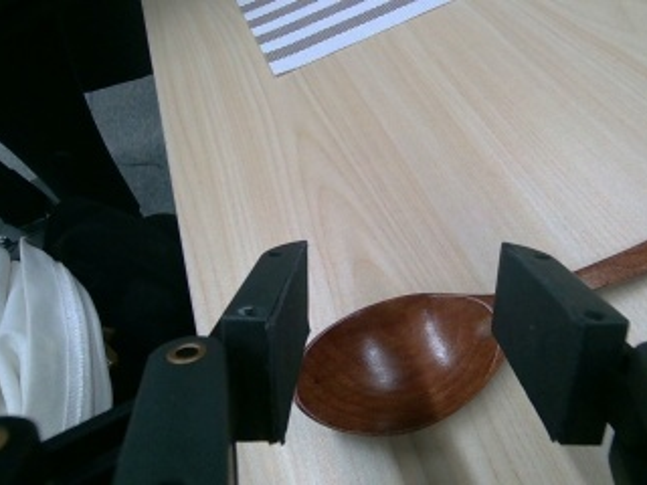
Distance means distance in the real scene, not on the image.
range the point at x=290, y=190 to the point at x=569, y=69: 142 mm
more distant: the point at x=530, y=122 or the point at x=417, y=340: the point at x=530, y=122
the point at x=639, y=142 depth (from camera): 165 mm
